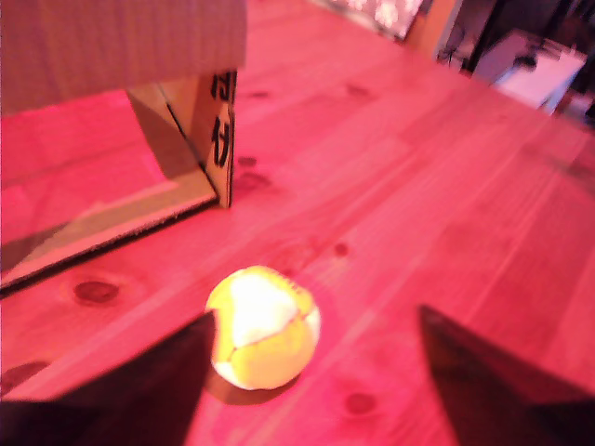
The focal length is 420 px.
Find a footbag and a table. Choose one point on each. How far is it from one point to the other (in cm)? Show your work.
Footbag: pixel (262, 325), depth ~ 18.7 cm
Table: pixel (446, 205), depth ~ 33.0 cm
Offset in the image plane ~ 14.5 cm
Depth offset = 33.0 - 18.7 = 14.3 cm
Total distance = sqrt(offset in the image plane**2 + depth offset**2) = sqrt(14.5**2 + 14.3**2) = 20.4 cm
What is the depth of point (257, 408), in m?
0.201
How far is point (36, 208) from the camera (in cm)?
26.4
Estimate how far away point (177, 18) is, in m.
0.189
